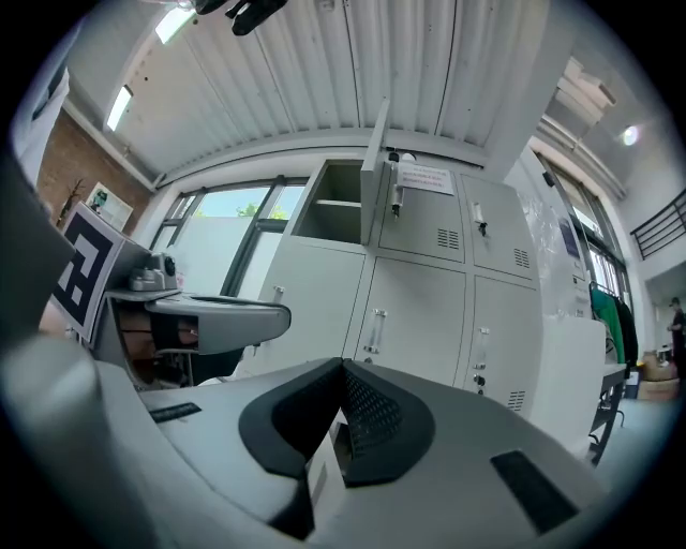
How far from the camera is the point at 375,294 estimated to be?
1.328 feet

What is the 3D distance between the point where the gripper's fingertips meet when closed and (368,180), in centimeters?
26.1

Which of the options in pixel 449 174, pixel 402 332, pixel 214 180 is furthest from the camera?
pixel 214 180

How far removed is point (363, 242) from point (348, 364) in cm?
38.3

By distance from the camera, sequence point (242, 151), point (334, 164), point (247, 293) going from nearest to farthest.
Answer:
point (334, 164) < point (247, 293) < point (242, 151)

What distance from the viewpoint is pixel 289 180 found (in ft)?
5.557

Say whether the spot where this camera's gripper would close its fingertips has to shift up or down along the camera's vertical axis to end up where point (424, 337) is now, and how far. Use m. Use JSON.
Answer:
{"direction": "down", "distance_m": 0.098}

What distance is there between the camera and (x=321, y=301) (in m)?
0.419

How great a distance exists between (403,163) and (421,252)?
408 mm

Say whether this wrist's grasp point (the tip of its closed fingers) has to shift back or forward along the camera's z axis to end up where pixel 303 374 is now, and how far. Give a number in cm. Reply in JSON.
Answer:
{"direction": "back", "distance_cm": 2.4}

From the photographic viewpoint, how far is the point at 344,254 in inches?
17.90

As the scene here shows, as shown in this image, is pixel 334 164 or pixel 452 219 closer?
pixel 452 219

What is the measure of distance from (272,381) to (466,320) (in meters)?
0.450

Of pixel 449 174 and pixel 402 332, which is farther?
pixel 449 174

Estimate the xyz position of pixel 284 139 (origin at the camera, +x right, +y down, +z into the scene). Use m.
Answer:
(-0.602, -1.402, 1.356)

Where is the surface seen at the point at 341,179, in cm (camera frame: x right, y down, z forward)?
(-0.4, -45.3, 71.2)

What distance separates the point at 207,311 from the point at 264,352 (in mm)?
380

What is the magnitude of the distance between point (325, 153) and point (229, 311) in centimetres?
167.5

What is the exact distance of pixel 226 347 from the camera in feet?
0.311

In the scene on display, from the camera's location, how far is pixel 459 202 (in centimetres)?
46.2

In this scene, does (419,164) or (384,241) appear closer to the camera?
(384,241)

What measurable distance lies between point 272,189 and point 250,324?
1926mm

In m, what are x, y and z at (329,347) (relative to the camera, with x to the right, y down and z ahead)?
(-0.031, 0.180, 0.376)

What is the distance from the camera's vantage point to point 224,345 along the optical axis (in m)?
0.094

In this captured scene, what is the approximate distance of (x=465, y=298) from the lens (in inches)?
14.29

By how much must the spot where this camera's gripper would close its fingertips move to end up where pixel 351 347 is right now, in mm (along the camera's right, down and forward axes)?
(28, 124, 263)

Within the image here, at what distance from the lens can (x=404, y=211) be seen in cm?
47.6
